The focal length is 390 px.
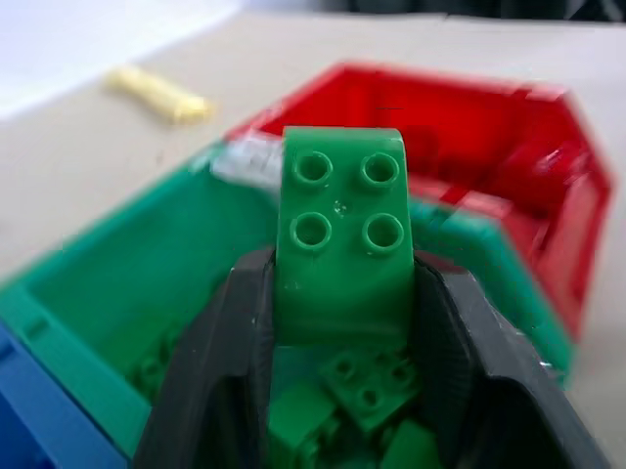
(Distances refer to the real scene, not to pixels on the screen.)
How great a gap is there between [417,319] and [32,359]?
12.0 cm

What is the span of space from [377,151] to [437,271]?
0.108 feet

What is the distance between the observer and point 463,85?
0.23 metres

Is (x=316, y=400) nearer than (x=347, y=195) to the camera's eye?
No

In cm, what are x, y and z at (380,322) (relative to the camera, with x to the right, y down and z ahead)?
(1.5, 1.9, 8.3)

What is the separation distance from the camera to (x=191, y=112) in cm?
41.4

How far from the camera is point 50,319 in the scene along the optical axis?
130 millimetres

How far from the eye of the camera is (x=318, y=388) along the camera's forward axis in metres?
0.15

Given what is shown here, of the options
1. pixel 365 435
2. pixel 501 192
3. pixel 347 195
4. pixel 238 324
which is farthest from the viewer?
pixel 501 192

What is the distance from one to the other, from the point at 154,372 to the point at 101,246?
5.6cm

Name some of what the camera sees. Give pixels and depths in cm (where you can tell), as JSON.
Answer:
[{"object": "green bin", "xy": [88, 292]}, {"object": "green block", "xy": [340, 244], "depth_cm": 8.5}]

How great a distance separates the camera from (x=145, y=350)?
15.8 centimetres

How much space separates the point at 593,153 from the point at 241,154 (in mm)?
183

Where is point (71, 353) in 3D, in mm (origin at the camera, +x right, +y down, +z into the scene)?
(-76, 37, 120)

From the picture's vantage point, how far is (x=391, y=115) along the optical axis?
0.26 meters

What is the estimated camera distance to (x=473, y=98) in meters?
0.22

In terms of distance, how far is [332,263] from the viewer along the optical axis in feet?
0.28

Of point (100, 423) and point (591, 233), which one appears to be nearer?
point (100, 423)
